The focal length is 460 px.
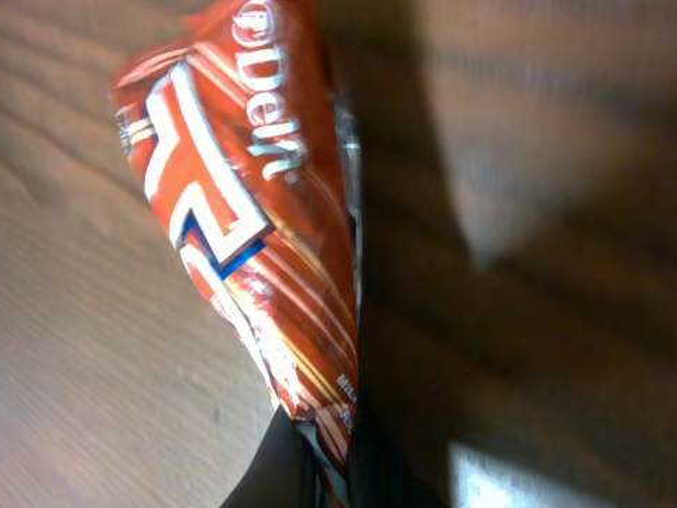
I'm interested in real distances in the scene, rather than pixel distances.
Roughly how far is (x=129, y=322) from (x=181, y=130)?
3.28 inches

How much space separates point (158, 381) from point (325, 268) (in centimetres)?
8.7

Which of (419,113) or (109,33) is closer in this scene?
(419,113)

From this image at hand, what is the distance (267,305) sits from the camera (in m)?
0.07

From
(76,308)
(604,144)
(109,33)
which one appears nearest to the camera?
(604,144)

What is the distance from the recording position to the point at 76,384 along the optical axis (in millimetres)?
156

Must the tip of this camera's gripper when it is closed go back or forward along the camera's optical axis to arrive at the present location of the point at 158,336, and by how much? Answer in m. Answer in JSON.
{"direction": "forward", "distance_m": 0.034}

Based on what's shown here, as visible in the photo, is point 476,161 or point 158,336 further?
point 158,336

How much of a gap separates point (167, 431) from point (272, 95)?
4.31 inches

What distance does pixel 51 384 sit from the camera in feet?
0.54

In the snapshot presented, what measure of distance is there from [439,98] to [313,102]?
0.075ft

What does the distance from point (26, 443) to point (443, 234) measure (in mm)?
198

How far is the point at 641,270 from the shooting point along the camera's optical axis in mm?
71

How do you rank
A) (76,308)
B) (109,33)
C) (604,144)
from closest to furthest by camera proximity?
(604,144) < (109,33) < (76,308)

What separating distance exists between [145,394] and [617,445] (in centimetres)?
12.1

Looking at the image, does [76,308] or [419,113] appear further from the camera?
[76,308]

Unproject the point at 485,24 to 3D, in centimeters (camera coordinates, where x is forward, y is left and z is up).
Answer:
(7.4, -2.4, 3.7)

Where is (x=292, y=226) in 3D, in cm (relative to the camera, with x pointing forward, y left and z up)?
(7.1, 0.7, 0.4)

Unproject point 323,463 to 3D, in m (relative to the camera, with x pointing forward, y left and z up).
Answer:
(0.065, 0.002, -0.030)

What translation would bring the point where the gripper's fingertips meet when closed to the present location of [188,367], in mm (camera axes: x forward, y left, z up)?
(30, 37, 3)

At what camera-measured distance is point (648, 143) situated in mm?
67

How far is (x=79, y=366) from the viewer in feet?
0.50

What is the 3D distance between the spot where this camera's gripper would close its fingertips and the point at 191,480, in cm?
6.4

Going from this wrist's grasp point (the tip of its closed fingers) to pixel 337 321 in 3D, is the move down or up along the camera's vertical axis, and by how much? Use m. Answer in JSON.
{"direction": "up", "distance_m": 0.024}

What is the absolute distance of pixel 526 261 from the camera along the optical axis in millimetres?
78

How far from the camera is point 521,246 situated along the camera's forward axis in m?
0.08

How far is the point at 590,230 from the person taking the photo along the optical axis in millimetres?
73
